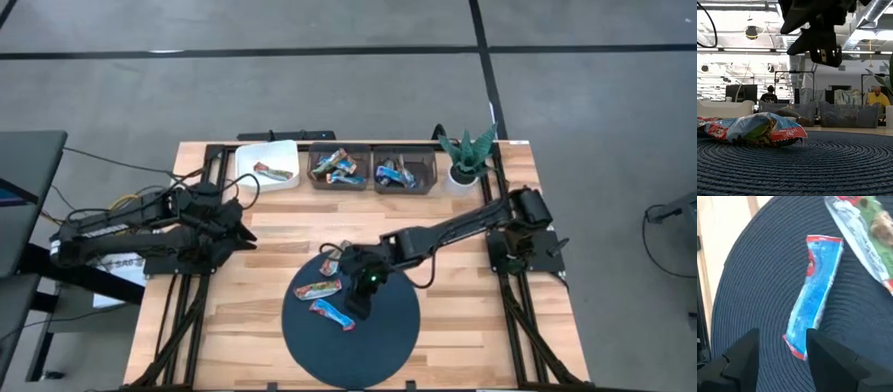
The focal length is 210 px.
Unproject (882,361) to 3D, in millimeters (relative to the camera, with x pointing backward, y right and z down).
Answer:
(-193, 76, 59)

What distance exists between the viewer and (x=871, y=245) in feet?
0.62

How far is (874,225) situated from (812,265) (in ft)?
0.21

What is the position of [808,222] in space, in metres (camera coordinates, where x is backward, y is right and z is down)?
(-0.240, 0.014, -0.080)

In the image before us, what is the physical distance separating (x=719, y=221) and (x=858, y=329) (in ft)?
0.83

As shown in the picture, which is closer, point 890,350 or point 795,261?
point 890,350

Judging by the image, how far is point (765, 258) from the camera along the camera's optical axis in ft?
0.86

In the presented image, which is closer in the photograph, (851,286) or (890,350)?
(890,350)

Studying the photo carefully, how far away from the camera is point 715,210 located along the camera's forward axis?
32.0cm

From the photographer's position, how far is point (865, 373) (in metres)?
0.07

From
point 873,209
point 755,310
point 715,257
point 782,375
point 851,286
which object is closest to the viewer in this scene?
point 873,209

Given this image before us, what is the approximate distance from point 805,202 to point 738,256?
11.2cm

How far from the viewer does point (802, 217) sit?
0.803ft

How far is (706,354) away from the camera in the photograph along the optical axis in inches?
11.62

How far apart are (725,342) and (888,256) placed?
0.22 meters

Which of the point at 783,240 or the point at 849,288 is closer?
the point at 849,288

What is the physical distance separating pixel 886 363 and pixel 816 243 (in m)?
0.13

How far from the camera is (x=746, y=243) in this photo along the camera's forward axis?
28.1 cm

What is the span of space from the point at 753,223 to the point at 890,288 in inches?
7.51

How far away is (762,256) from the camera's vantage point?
26.6 centimetres

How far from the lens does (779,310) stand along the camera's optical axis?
0.809 ft

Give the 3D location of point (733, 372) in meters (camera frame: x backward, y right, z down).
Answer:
(-0.059, -0.018, 0.023)

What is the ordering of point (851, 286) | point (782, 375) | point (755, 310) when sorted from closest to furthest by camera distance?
point (851, 286) → point (782, 375) → point (755, 310)
